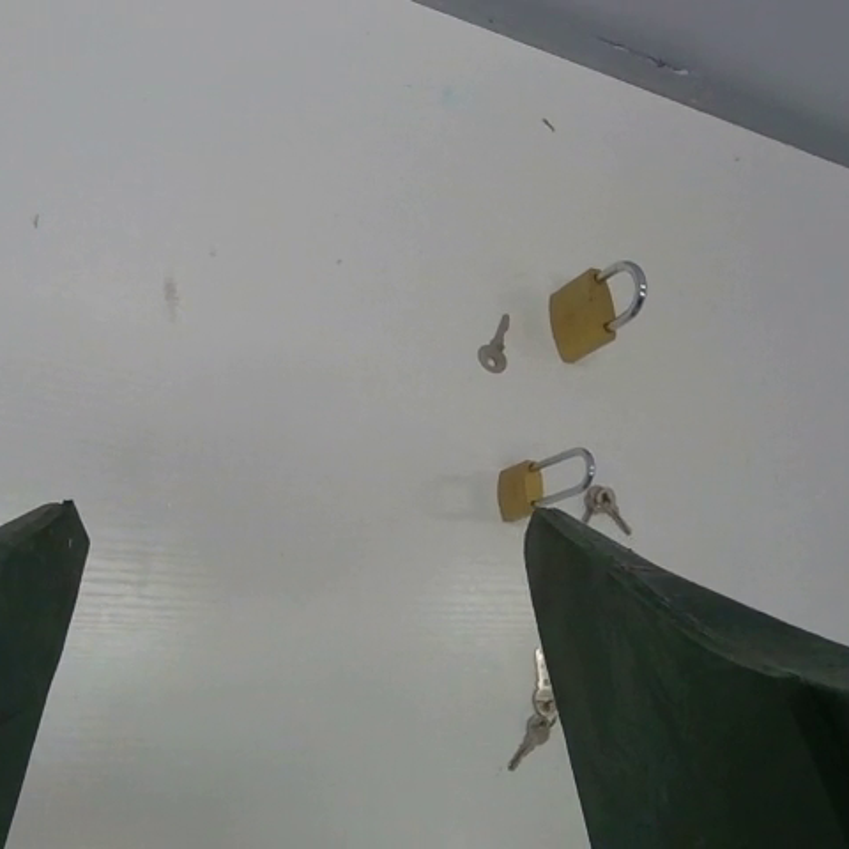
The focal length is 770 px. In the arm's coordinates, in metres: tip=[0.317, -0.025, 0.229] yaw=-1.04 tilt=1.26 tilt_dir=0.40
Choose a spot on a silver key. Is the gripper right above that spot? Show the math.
Silver key: pixel (598, 494)
Where the gripper would land: (137, 626)
Offset right in the image ≈ 0.268 m
Offset up in the image ≈ 0.090 m
Image right, in the arm's axes = (cos(yaw), sin(yaw)) = (cos(-1.04), sin(-1.04)) = (0.506, -0.862)
Image up, in the arm's axes = (-sin(yaw), cos(yaw)) = (0.862, 0.506)
Move = offset right · image right + offset up · image up = 0.268 · (0.506, -0.862) + 0.090 · (0.862, 0.506) = (0.213, -0.185) m
Goal = tip + move = (0.317, -0.025) + (0.213, -0.185) = (0.530, -0.210) m
Distance to move = √(0.213² + (-0.185)²) = 0.282 m
Lined up (within 0.02 m)? 0.282 ≥ 0.02, so no
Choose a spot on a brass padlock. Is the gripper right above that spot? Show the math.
Brass padlock: pixel (582, 313)
Where the gripper would land: (137, 626)
Offset right in the image ≈ 0.248 m
Offset up in the image ≈ 0.195 m
Image right, in the arm's axes = (cos(yaw), sin(yaw)) = (cos(-1.04), sin(-1.04)) = (0.506, -0.862)
Image up, in the arm's axes = (-sin(yaw), cos(yaw)) = (0.862, 0.506)
Move = offset right · image right + offset up · image up = 0.248 · (0.506, -0.862) + 0.195 · (0.862, 0.506) = (0.294, -0.115) m
Goal = tip + move = (0.317, -0.025) + (0.294, -0.115) = (0.611, -0.140) m
Distance to move = √(0.294² + (-0.115)²) = 0.316 m
Lined up (within 0.02 m)? 0.316 ≥ 0.02, so no
